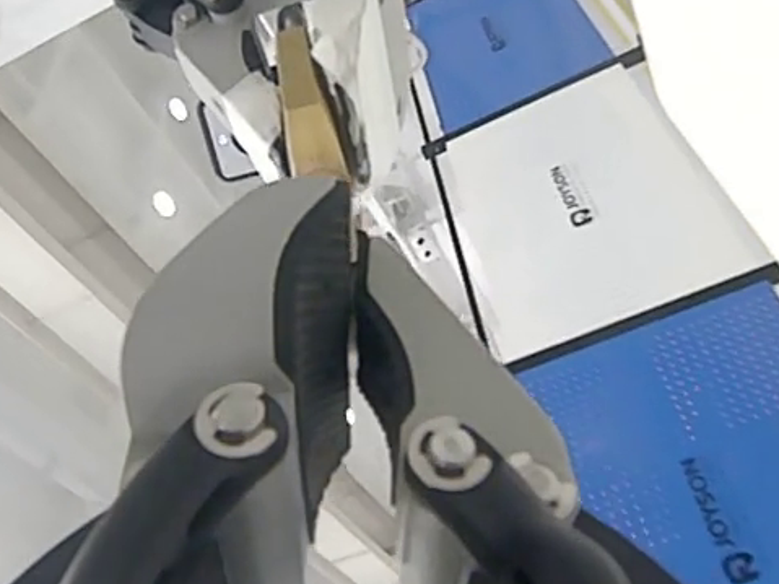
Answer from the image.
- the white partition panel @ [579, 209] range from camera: 120.6 inches
